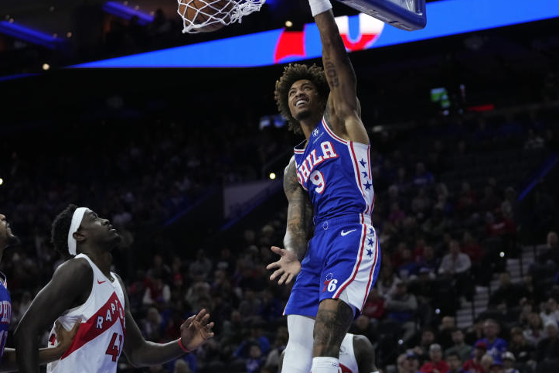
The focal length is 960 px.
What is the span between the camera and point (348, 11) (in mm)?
18956

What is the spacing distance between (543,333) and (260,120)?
1622 centimetres

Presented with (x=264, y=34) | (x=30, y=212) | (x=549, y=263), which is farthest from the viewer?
(x=30, y=212)

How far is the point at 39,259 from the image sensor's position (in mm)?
22380

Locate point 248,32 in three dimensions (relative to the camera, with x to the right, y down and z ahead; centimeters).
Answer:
(-65, -326, 2028)

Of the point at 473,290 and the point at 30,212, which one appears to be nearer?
the point at 473,290

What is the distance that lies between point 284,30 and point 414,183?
4.32 metres

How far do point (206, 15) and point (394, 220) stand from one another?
13718 millimetres

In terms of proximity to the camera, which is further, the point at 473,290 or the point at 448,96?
the point at 448,96

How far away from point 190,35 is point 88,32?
652 centimetres

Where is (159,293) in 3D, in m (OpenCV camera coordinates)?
(-2.36, 2.11, 19.03)

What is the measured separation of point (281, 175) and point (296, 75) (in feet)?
60.4

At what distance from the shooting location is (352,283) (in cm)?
531

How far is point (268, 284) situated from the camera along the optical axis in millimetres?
17977

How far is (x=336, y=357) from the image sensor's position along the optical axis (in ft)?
17.1

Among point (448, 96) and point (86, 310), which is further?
point (448, 96)

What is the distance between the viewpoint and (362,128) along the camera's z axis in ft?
18.5

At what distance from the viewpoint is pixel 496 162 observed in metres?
21.8

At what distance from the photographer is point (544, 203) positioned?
18345mm

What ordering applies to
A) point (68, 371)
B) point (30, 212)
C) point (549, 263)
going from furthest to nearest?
point (30, 212)
point (549, 263)
point (68, 371)

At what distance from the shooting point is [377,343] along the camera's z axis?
1444cm

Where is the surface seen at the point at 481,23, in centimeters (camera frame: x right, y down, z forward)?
(405, -326, 1919)

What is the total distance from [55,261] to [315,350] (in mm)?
17150
